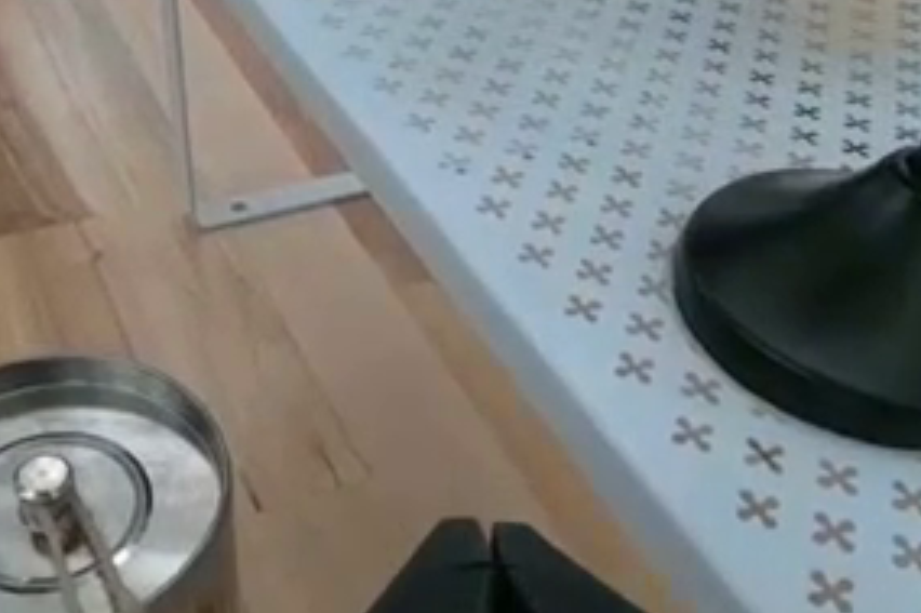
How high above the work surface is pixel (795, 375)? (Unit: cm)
Its height is 14.4 centimeters.
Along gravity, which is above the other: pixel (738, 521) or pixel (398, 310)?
It's pixel (738, 521).
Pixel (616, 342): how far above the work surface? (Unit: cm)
Its height is 13.7 centimeters.
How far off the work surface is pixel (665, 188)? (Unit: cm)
It's 13.7 centimeters up.
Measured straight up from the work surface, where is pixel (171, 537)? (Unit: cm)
It's 8.5 centimeters up.
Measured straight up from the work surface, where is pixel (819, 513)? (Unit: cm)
It's 13.7 centimeters up.
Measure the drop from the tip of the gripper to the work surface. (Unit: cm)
The tips are 16.7 centimeters up.
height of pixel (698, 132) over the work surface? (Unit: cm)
It's 13.6 centimeters up.
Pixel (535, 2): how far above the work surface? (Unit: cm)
It's 13.6 centimeters up.
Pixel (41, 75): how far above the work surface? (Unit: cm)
Its height is 0.0 centimeters.
